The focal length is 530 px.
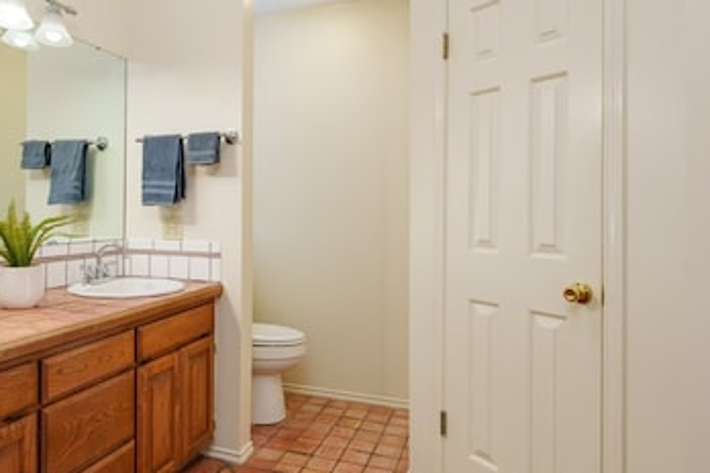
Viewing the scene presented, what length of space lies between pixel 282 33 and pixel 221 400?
2193mm

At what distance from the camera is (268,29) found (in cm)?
323

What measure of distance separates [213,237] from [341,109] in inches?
49.8

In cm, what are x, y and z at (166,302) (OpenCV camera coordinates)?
(-71, 24, 190)

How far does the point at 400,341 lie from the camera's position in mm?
3123

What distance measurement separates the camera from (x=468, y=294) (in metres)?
2.00

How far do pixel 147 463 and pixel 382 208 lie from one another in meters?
1.83

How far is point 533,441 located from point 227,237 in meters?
1.39

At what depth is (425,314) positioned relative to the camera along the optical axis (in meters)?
2.16

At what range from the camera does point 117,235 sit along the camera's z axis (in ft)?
7.76

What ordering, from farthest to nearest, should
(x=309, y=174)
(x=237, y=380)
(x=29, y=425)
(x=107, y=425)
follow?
1. (x=309, y=174)
2. (x=237, y=380)
3. (x=107, y=425)
4. (x=29, y=425)

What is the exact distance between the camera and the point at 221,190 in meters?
2.29

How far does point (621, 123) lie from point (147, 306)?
1.58 m

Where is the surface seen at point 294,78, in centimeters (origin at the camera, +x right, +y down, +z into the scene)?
(-40, -99, 321)

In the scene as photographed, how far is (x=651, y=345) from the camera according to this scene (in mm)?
1537

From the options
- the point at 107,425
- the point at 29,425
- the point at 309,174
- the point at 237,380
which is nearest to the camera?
the point at 29,425

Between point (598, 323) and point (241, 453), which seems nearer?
point (598, 323)

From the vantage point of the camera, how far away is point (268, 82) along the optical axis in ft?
10.7

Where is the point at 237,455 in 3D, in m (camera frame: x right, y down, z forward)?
(-0.54, 0.97, 2.34)

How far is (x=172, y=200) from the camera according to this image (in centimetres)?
225

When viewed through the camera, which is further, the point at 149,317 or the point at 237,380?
the point at 237,380

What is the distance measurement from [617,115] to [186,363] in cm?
172

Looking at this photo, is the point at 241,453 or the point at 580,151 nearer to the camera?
the point at 580,151
